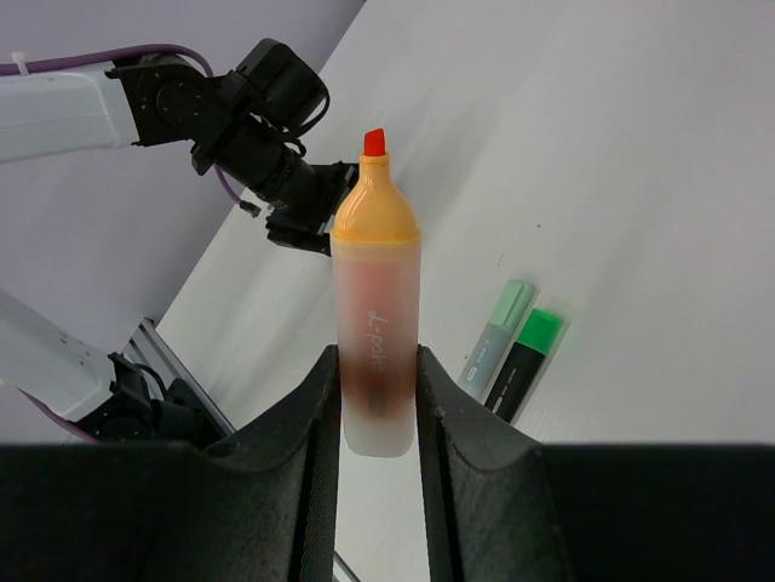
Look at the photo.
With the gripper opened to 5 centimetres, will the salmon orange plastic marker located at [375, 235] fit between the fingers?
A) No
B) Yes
B
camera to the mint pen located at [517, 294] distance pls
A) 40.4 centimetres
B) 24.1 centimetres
A
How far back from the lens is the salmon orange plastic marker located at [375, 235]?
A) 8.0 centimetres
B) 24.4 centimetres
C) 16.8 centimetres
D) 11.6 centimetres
D
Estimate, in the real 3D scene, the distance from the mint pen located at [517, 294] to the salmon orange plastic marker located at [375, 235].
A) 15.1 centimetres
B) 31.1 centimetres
B
